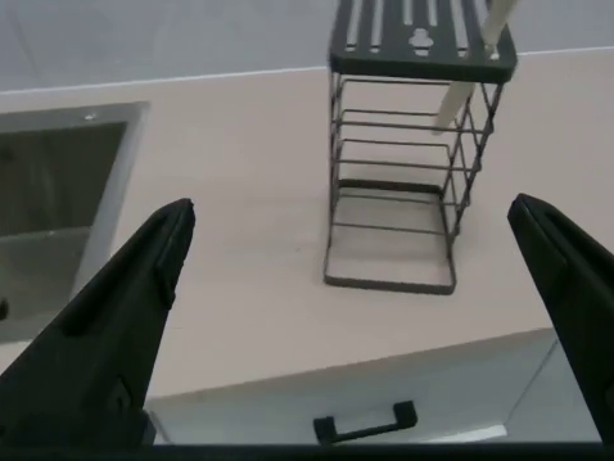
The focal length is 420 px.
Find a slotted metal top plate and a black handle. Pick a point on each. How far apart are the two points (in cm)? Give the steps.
Slotted metal top plate: pixel (410, 39), depth: about 25.4 cm
Black handle: pixel (405, 411), depth: about 40.9 cm
Offset in the image plane: about 29.2 cm
Depth offset = 40.9 - 25.4 = 15.5 cm
Distance = sqrt(offset in the image plane^2 + depth offset^2) = sqrt(29.2^2 + 15.5^2) = 33.1 cm
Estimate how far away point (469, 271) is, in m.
0.377
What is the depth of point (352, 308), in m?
0.345
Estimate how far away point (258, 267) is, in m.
0.378
